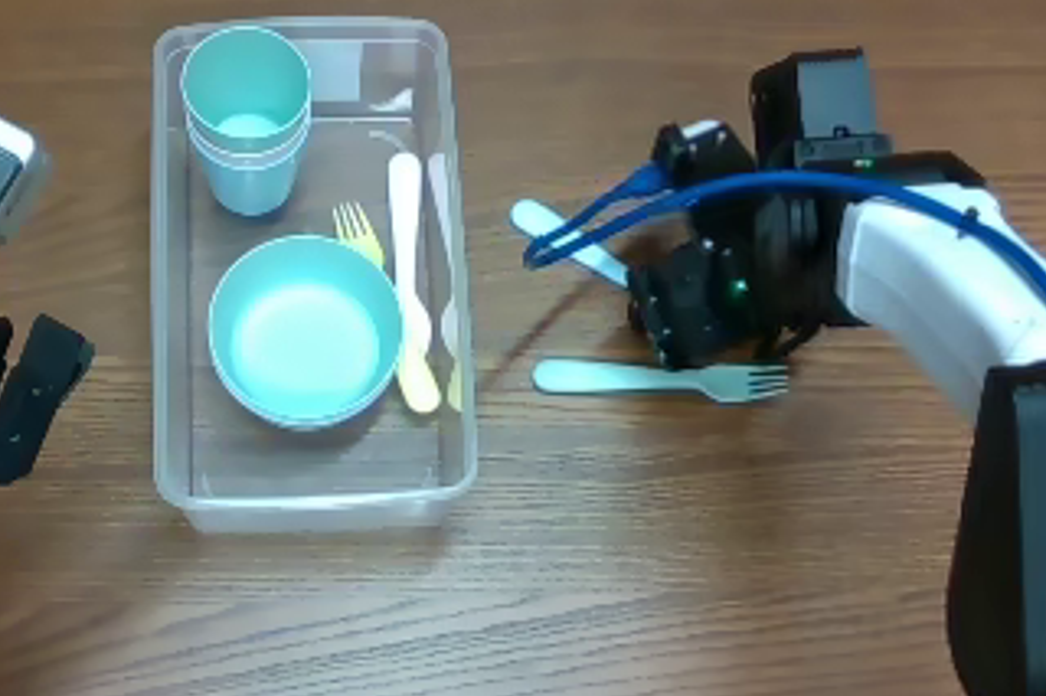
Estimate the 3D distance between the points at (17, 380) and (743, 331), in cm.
46.0
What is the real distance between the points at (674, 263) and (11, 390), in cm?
43.4
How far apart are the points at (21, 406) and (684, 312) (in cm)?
43.0
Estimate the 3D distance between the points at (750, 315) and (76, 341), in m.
0.427
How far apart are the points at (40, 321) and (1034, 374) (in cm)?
36.0
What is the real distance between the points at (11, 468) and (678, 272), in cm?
43.7
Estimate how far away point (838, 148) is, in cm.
75.3
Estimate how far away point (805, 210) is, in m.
0.699
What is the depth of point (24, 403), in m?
0.580
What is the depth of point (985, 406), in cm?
51.6
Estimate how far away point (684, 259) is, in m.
0.863
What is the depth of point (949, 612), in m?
0.556
